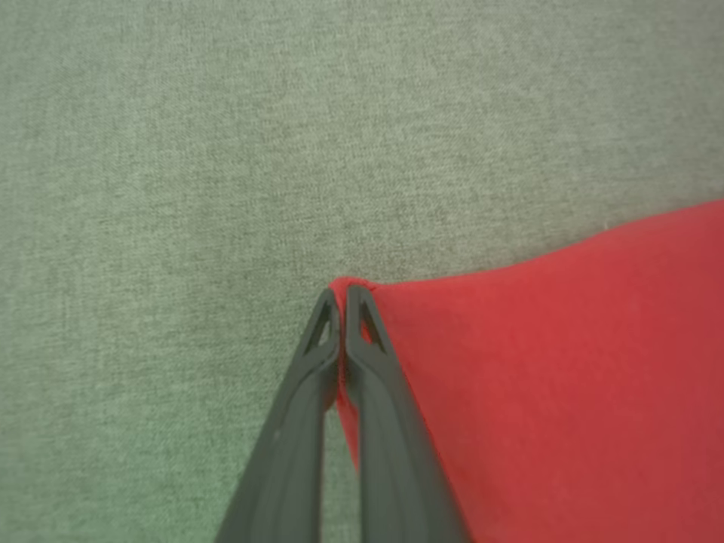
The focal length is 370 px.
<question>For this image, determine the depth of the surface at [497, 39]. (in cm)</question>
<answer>14.3</answer>
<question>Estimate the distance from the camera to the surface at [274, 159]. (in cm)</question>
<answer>12.1</answer>
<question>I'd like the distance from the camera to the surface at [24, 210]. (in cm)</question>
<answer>11.1</answer>
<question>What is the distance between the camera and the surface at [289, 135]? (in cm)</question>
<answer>12.4</answer>
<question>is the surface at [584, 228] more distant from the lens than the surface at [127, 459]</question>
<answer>yes</answer>
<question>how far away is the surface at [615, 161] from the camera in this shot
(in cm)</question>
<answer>13.3</answer>
